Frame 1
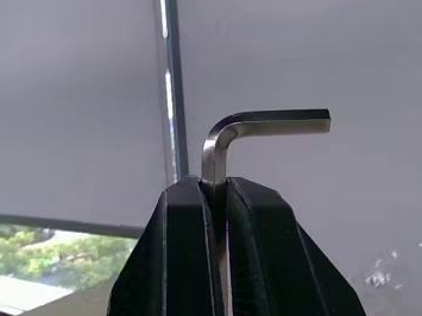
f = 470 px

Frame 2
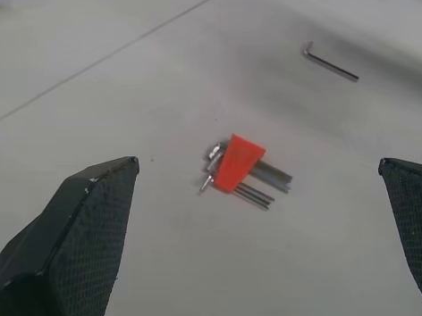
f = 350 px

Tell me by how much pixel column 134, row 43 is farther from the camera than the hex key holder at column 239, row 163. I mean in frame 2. 6.9 cm
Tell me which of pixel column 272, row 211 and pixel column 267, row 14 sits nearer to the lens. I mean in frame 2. pixel column 272, row 211
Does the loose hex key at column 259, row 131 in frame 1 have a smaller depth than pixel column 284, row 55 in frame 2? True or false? true
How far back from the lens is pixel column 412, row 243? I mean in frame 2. 8.3 cm
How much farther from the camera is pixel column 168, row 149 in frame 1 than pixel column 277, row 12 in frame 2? 47.4 cm
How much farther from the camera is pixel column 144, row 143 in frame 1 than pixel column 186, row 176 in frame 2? 64.6 cm
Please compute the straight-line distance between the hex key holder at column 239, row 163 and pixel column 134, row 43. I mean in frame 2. 15.8 cm
